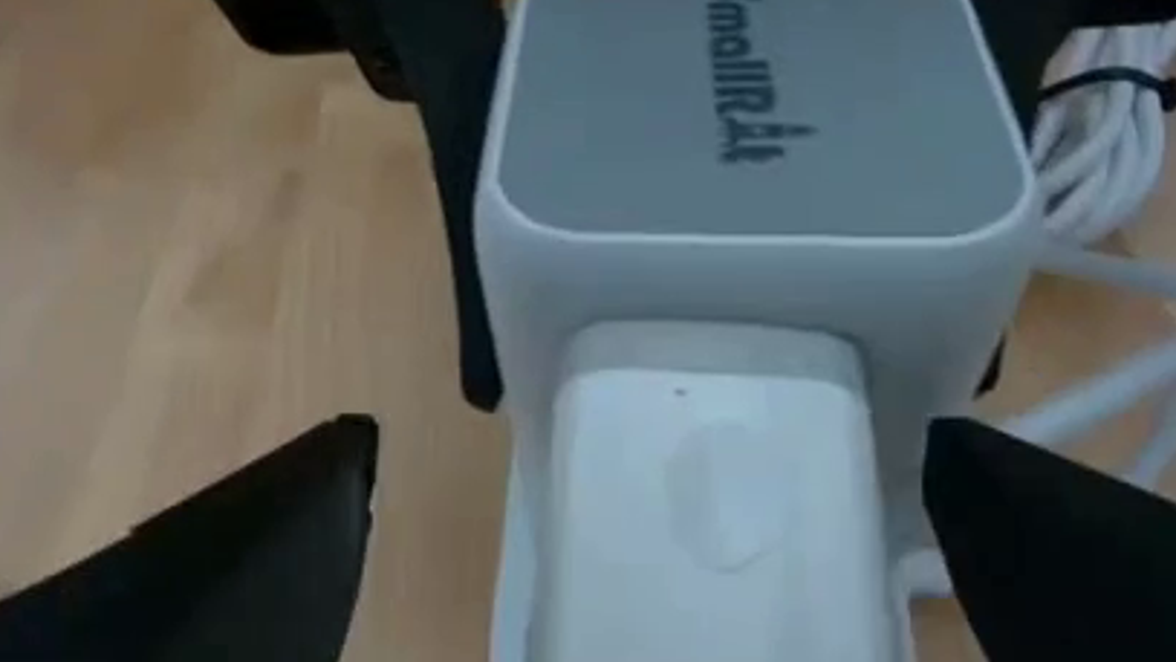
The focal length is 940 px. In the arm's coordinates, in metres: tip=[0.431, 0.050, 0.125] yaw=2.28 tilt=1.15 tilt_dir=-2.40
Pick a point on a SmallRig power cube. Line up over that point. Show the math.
SmallRig power cube: at (741, 56)
Spot straight below the gripper: (645, 459)
Error right in the picture ≈ 0.014 m
Error up in the picture ≈ 0.037 m
Picture right, in the arm's axes = (cos(yaw), sin(yaw)) = (cos(2.28), sin(2.28)) = (-0.651, 0.759)
Picture up, in the arm's axes = (-sin(yaw), cos(yaw)) = (-0.759, -0.651)
Move = error right × picture right + error up × picture up = 0.014 × (-0.651, 0.759) + 0.037 × (-0.759, -0.651) = (-0.037, -0.013) m
Target = tip + move = (0.431, 0.050) + (-0.037, -0.013) = (0.394, 0.037) m
Distance to move = √((-0.037)² + (-0.013)²) = 0.039 m
Lined up already (within 0.02 m)? 0.039 ≥ 0.02, so no
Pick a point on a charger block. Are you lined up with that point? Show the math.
Charger block: at (703, 501)
Spot straight below the gripper: (645, 459)
Error right in the picture ≈ 0.005 m
Error up in the picture ≈ -0.015 m
Picture right, in the arm's axes = (cos(yaw), sin(yaw)) = (cos(2.28), sin(2.28)) = (-0.651, 0.759)
Picture up, in the arm's axes = (-sin(yaw), cos(yaw)) = (-0.759, -0.651)
Move = error right × picture right + error up × picture up = 0.005 × (-0.651, 0.759) + (-0.015) × (-0.759, -0.651) = (0.008, 0.014) m
Target = tip + move = (0.431, 0.050) + (0.008, 0.014) = (0.439, 0.064) m
Distance to move = √(0.008² + 0.014²) = 0.016 m
Lined up (within 0.02 m)? 0.016 < 0.02, so yes
